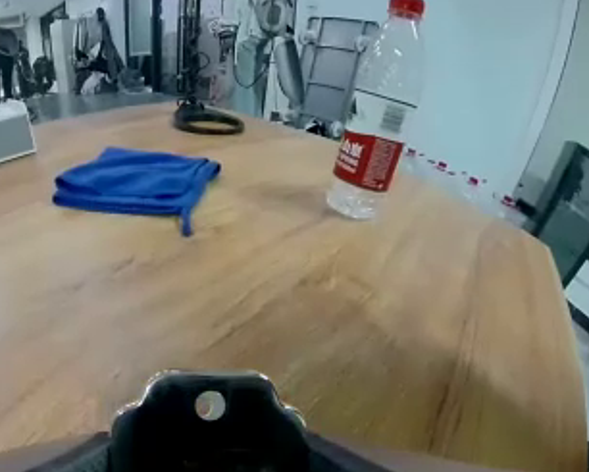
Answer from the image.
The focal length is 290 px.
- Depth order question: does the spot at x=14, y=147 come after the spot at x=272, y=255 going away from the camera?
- Yes.
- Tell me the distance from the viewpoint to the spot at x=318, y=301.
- Roughly 20.9 cm.
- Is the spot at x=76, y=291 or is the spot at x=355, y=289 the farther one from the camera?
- The spot at x=355, y=289.
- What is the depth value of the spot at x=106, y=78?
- Roughly 398.1 cm.
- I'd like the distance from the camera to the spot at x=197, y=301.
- Roughly 17.9 cm.
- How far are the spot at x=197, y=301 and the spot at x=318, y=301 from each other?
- Roughly 8.6 cm.
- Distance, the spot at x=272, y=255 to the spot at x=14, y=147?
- Roughly 43.8 cm.
